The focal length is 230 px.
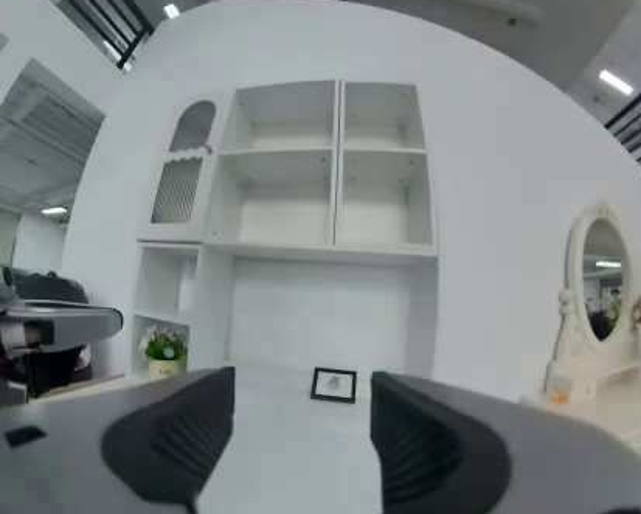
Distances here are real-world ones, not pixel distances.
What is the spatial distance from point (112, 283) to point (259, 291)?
2.762 feet

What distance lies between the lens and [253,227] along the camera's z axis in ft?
3.018

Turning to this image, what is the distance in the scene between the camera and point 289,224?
0.909 meters

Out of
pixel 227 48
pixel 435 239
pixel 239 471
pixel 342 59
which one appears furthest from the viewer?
pixel 227 48

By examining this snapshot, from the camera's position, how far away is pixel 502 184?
85.4 cm

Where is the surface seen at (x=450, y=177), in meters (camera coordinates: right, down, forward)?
(0.536, -0.321, 0.877)

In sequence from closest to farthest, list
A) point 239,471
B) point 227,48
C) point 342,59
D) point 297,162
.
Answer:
point 239,471, point 297,162, point 342,59, point 227,48

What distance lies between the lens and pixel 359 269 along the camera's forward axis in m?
0.857

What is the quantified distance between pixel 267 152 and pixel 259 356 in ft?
2.413

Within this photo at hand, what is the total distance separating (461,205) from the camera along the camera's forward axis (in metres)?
0.854

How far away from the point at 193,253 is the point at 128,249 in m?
0.528

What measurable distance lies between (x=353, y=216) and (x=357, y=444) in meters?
0.740

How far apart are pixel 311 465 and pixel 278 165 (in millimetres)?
873

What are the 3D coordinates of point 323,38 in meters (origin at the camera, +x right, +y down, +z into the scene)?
(0.043, -1.300, 1.094)

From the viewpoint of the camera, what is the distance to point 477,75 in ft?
3.164

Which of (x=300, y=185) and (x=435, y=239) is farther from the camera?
(x=300, y=185)

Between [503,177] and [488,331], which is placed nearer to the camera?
[488,331]

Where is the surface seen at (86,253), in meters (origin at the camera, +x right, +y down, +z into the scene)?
(-1.390, -0.018, 1.015)

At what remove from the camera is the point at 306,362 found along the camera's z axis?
2.679ft

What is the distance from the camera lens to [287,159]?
74.7cm

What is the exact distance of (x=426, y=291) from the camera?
679 millimetres

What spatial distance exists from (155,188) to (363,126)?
2.903ft

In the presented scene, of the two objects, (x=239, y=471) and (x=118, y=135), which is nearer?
(x=239, y=471)
